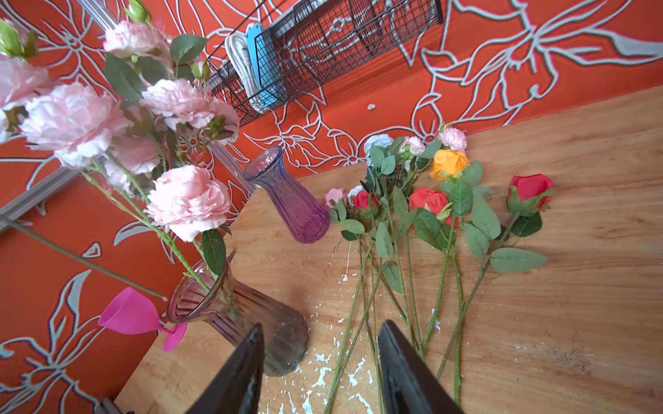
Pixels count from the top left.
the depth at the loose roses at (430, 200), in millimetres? 419 mm
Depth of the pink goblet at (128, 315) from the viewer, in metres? 0.519 m
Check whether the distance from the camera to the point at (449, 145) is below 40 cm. no
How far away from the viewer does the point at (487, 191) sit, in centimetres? 38.0 cm
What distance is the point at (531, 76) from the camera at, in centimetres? 45.9 cm
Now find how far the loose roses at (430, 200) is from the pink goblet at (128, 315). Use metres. 0.681 m
